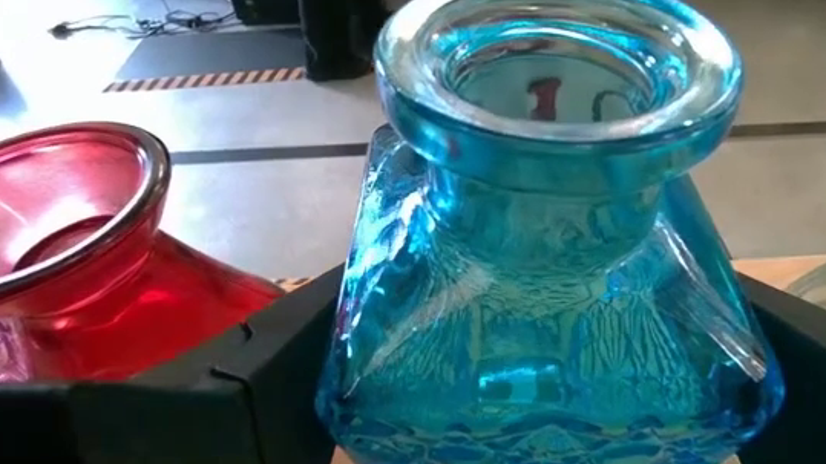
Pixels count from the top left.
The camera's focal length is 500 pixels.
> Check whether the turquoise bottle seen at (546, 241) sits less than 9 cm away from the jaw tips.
yes
